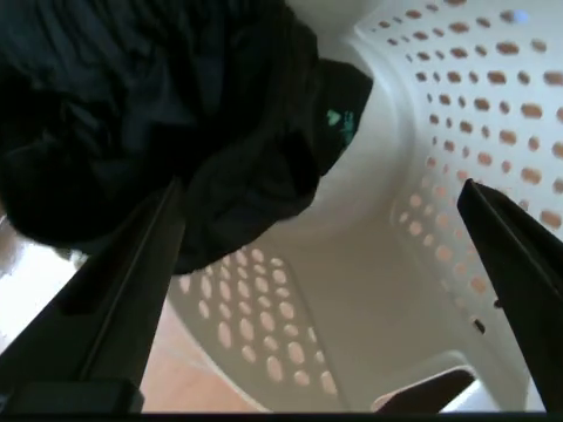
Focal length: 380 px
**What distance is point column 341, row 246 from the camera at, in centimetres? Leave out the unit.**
57.0

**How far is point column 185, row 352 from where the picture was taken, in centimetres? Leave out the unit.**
68.9

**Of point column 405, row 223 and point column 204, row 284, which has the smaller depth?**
point column 204, row 284

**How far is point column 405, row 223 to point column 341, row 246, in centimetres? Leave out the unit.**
9.9

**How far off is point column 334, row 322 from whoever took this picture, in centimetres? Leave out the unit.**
44.8

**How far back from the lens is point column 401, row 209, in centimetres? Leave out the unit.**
57.6

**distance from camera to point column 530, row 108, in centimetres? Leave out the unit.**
36.8

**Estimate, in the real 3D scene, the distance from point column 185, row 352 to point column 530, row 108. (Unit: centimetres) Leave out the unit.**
63.6

